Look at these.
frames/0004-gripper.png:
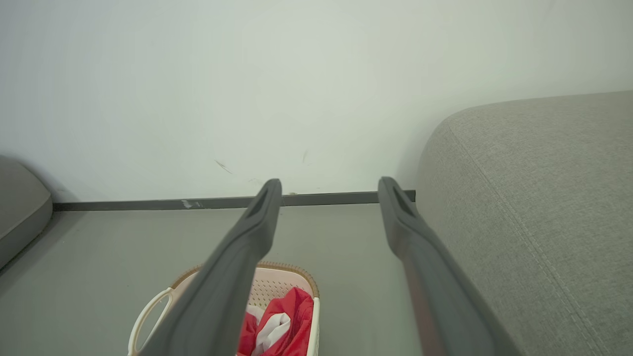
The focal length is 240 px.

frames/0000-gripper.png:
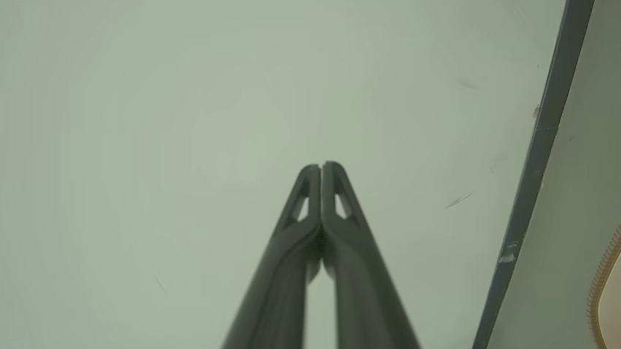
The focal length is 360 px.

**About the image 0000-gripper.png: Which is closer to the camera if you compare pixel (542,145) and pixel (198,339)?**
Pixel (542,145).

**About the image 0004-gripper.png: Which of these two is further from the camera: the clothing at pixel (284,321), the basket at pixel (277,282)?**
The basket.

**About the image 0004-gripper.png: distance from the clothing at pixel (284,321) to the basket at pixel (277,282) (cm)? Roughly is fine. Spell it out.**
Nine centimetres.

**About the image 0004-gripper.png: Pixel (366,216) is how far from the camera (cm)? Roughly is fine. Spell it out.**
Seventy centimetres.

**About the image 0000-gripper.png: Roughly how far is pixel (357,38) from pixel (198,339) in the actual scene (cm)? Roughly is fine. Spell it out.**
Seventy-seven centimetres.

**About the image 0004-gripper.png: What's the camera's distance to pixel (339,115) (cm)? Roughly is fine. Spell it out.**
Fifty-seven centimetres.

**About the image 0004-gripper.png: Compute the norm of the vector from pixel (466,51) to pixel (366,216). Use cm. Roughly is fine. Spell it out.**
Forty-five centimetres.

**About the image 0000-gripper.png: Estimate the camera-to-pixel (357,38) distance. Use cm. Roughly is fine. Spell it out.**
Fifty-one centimetres.

